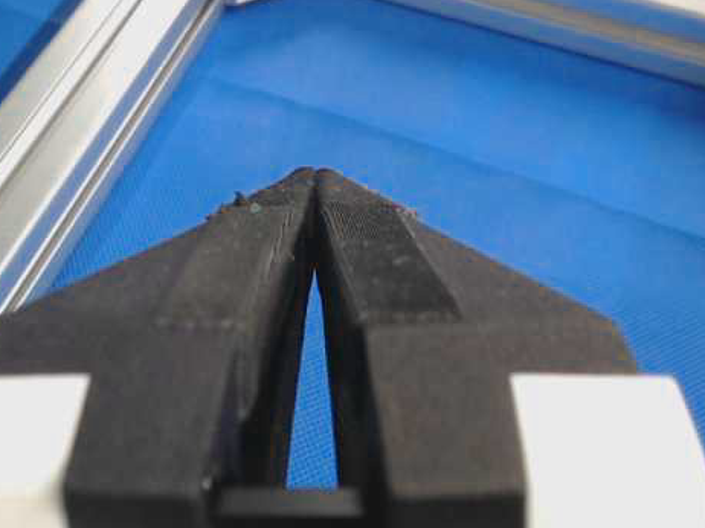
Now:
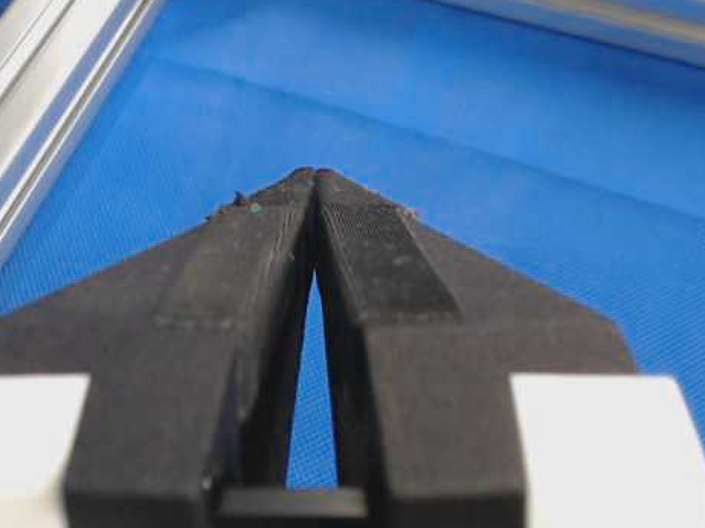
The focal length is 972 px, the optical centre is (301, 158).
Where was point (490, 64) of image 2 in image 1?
[538, 92]
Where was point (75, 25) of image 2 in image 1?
[129, 43]
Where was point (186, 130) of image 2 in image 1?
[235, 150]
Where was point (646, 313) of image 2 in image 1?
[694, 348]
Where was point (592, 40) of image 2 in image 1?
[641, 70]
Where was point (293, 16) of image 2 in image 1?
[342, 38]
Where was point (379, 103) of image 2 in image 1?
[427, 128]
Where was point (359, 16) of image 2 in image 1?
[407, 40]
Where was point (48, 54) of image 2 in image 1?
[101, 72]
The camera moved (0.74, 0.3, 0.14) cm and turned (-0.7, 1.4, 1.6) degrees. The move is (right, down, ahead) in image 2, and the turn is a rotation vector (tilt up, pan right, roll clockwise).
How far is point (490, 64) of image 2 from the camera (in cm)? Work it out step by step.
Match in image 1: (538, 92)
Lens distortion: small
Corrected for the turn = (538, 92) rotated by (0.7, -1.4, -1.6) degrees = (511, 74)
Parallax in x = 511 - 490 = 21 px
Pixels from centre = 511 - 301 = 210 px
Depth = (focal length * move right - pixels from centre * move ahead) / parallax = (972 * 0.74 - 210 * 0.14) / 21 = (719.28 - 29.4) / 21 = 689.88 / 21 = 32.9 cm
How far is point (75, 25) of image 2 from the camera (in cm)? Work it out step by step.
Match in image 1: (129, 43)
Lens distortion: small
Corrected for the turn = (129, 43) rotated by (0.7, -1.4, -1.6) degrees = (101, 36)
Parallax in x = 101 - 75 = 26 px
Pixels from centre = 101 - 301 = -200 px
Depth = (focal length * move right - pixels from centre * move ahead) / parallax = (972 * 0.74 - (-200) * 0.14) / 26 = (719.28 - (-28)) / 26 = 747.28 / 26 = 28.7 cm
